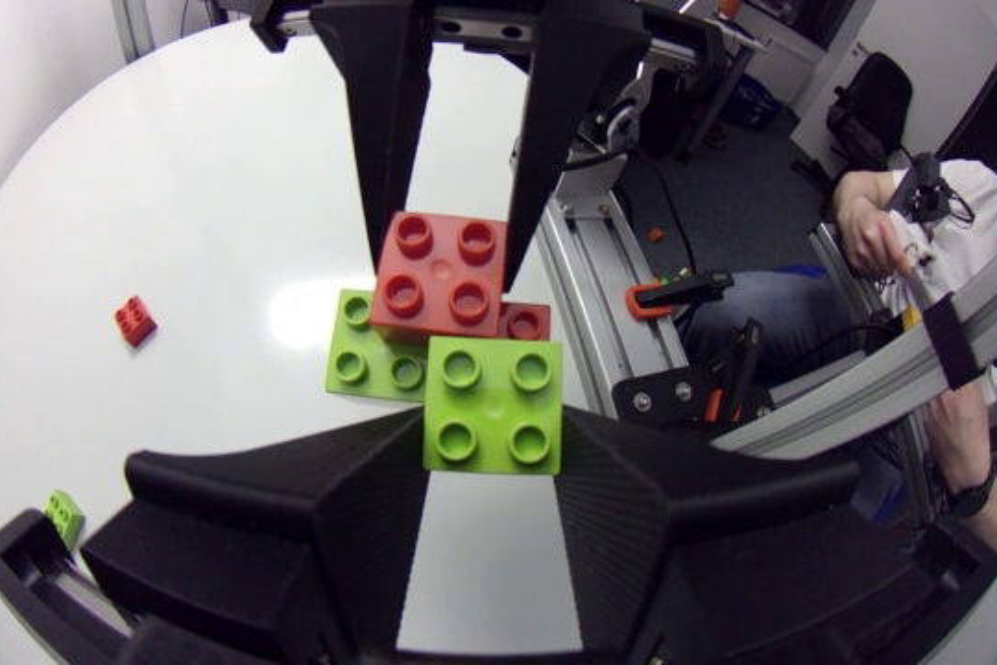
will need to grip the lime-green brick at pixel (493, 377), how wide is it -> Best guess: 3.1cm.
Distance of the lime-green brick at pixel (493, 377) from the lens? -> The depth is 9.5cm.
